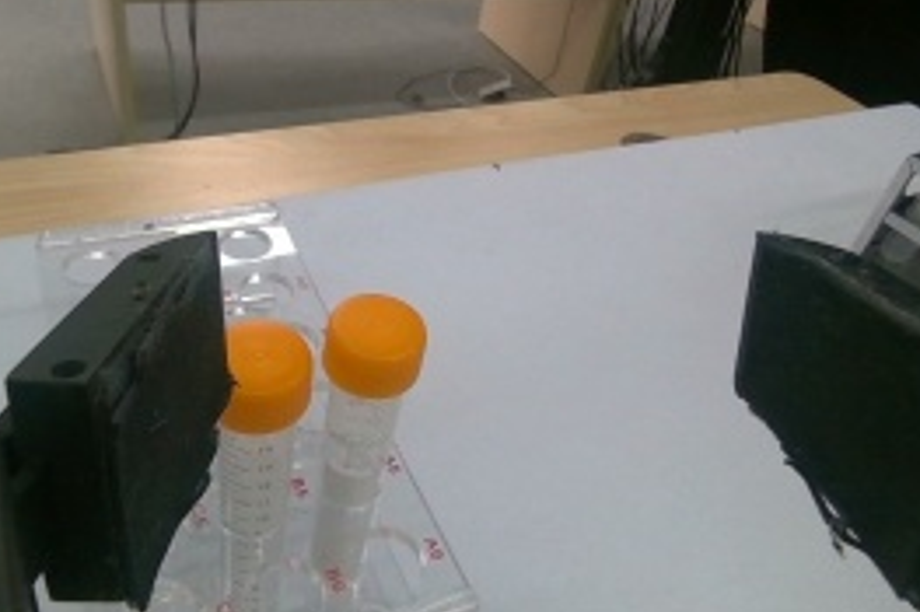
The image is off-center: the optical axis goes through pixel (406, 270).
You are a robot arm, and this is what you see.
- camera frame is x right, y down, z forward. where is the centrifuge tube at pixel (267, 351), in millimetres?
= -26, 16, 147
